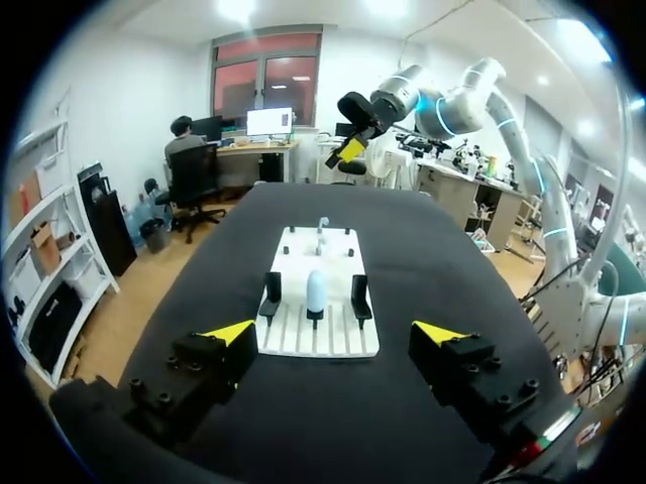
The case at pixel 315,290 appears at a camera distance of 0.25 metres.
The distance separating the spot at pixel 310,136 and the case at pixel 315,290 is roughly 2.64 metres.
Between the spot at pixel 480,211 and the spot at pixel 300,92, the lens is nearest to the spot at pixel 480,211.
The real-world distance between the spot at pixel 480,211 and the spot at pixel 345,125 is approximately 1.80 metres.
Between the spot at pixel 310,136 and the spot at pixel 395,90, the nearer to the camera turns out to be the spot at pixel 395,90.
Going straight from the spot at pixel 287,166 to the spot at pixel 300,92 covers 1.25 metres.
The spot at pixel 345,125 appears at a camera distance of 2.28 metres.
